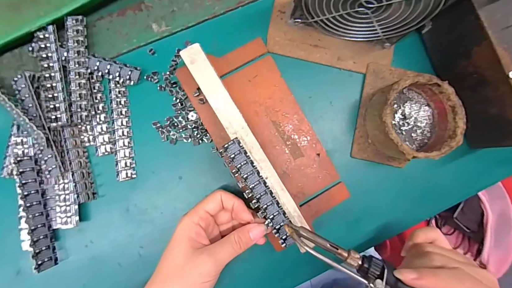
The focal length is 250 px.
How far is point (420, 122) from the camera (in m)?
0.238
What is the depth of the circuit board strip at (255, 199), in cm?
22.5
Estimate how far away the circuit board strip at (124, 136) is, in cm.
26.0
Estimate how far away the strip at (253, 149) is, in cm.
24.6
